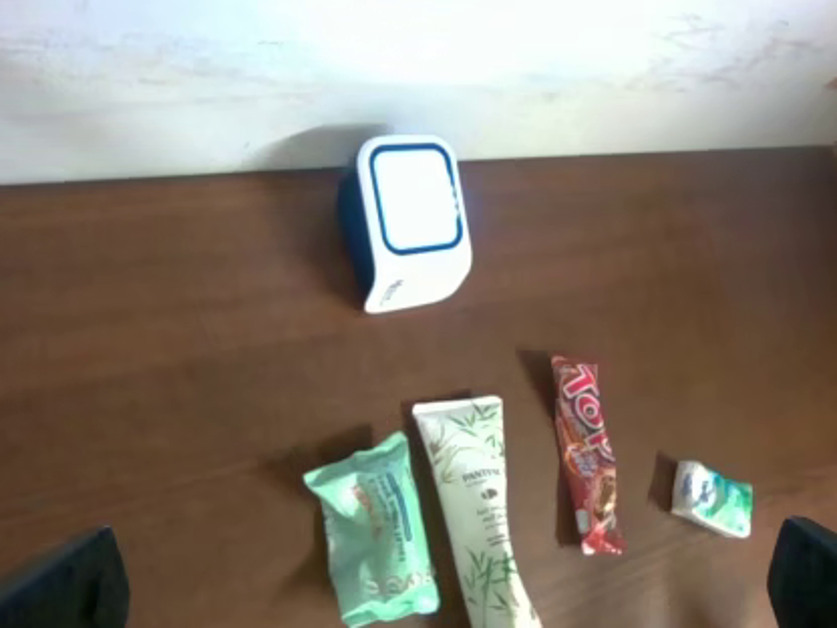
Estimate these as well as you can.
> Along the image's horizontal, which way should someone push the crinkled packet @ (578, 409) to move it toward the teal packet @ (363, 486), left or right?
left
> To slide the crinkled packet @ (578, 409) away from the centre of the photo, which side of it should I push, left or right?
left
